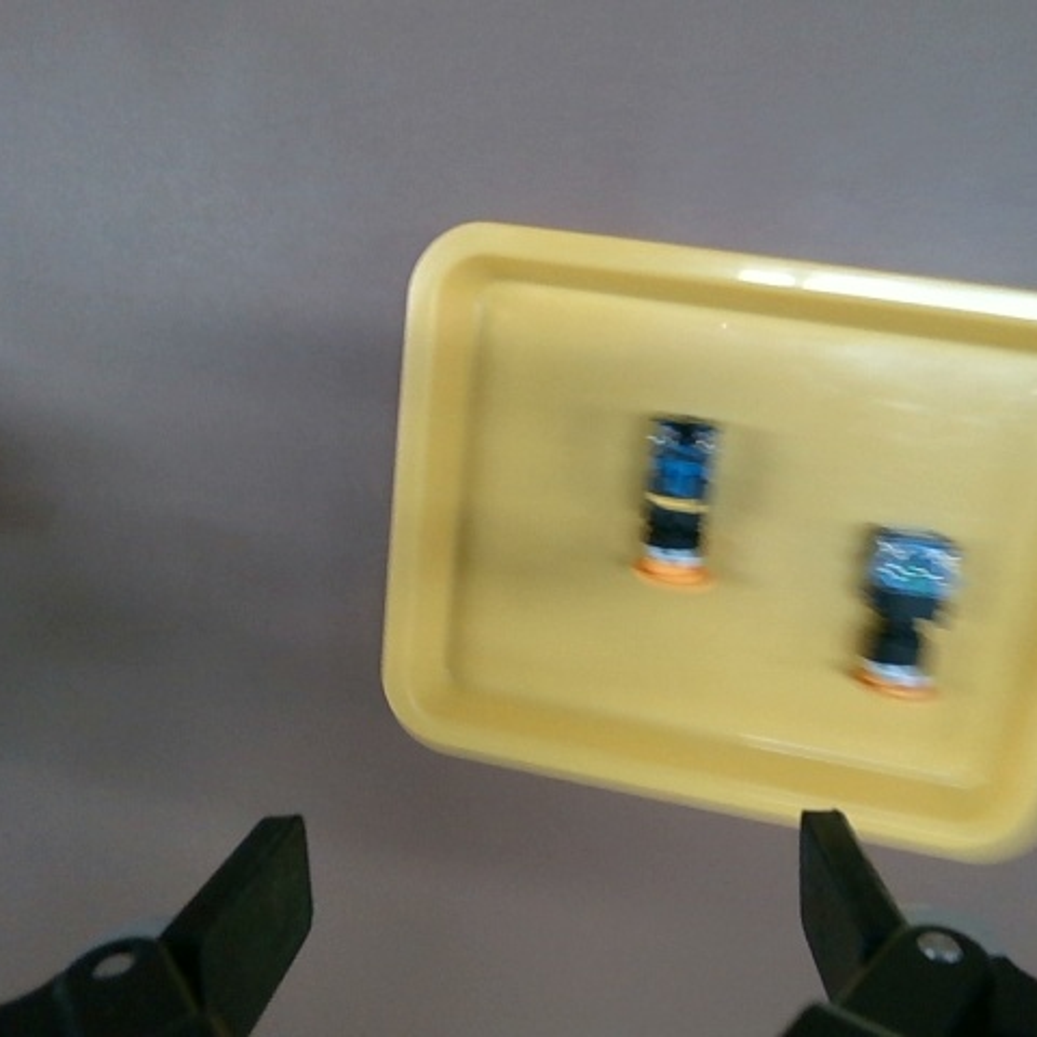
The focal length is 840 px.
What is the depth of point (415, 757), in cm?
47.6
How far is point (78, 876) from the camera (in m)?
0.542
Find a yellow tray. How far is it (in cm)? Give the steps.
Location: (997, 420)
Edges: (729, 809), (805, 264)
Size in pixels = √((805 - 729)² + (809 - 264)²) = 550 px
True size ≈ 26.4 cm
Depth = focal length · true size / size in pixels = 840 · 26.4 / 550 = 40.3 cm
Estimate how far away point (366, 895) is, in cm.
50.4
